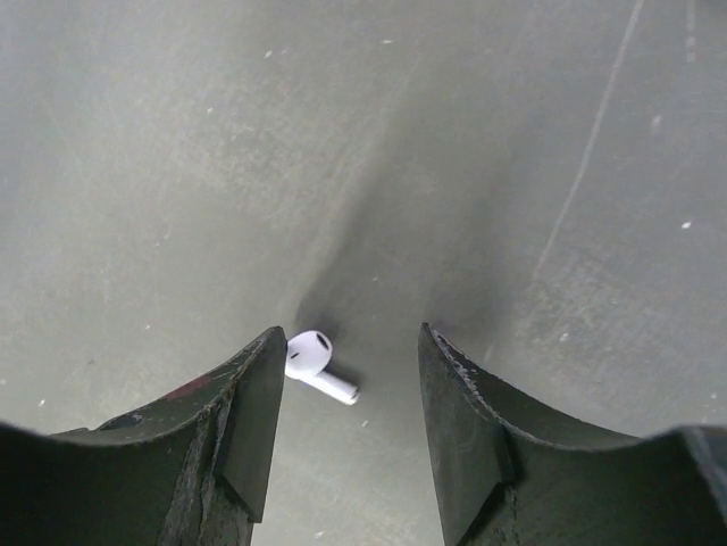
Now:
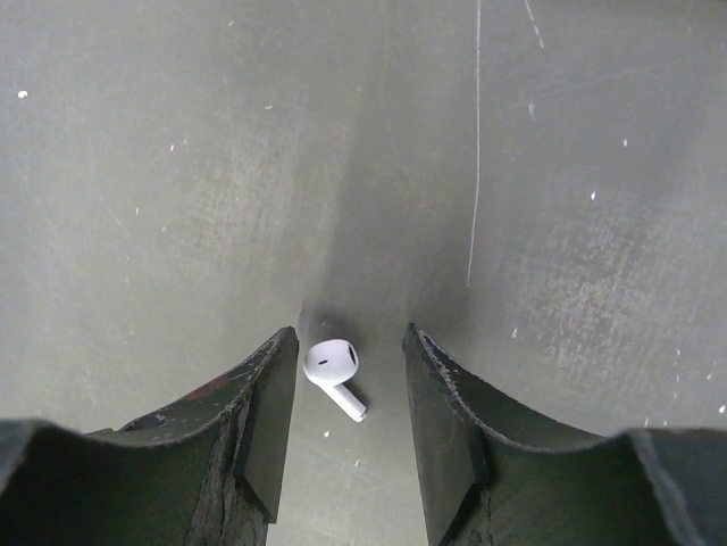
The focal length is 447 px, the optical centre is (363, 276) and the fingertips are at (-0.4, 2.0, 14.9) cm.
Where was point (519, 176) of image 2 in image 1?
[620, 186]
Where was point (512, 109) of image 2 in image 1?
[636, 117]
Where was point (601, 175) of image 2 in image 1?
[700, 207]
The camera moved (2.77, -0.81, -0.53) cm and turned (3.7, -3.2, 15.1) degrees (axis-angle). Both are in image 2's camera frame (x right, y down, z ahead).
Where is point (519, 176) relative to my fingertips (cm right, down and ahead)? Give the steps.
Same point in image 1: (620, 186)
Lens distortion: small
With the camera's turn undone = (620, 186) rotated by (-3.7, 3.2, -15.1) degrees = (620, 145)
Parallax in x = 620 - 519 = 101 px
Pixels from centre = 620 - 363 = 257 px
Depth = (focal length * move right - pixels from centre * move ahead) / parallax = (447 * 2.77 - 257 * (-0.53)) / 101 = (1238.19 - (-136.21)) / 101 = 1374.4 / 101 = 13.6 cm
Right of the camera = (x - centre x) * depth / focal length = (519 - 363) * 13.6 / 447 = 4.7 cm
Down from the camera = (y - centre y) * depth / focal length = (176 - 276) * 13.6 / 447 = -3.0 cm
From the fingertips = (right, down, depth) - fingertips = (4.7, -3.0, 13.6) - (-0.4, 2.0, 14.9) = (5.1, -5.0, -1.3) cm
Would closing now pinch that exact spot? no
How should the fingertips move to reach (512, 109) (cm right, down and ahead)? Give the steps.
Same point in image 1: (636, 117)
Lens distortion: small
With the camera's turn undone = (636, 117) rotated by (-3.7, 3.2, -15.1) degrees = (615, 75)
Parallax in x = 615 - 512 = 103 px
Pixels from centre = 615 - 363 = 252 px
Depth = (focal length * move right - pixels from centre * move ahead) / parallax = (447 * 2.77 - 252 * (-0.53)) / 103 = (1238.19 - (-133.56)) / 103 = 1371.75 / 103 = 13.3 cm
Right of the camera = (x - centre x) * depth / focal length = (512 - 363) * 13.3 / 447 = 4.4 cm
Down from the camera = (y - centre y) * depth / focal length = (109 - 276) * 13.3 / 447 = -5.0 cm
From the fingertips = (right, down, depth) - fingertips = (4.4, -5.0, 13.3) - (-0.4, 2.0, 14.9) = (4.8, -7.0, -1.6) cm
Would closing now pinch that exact spot? no
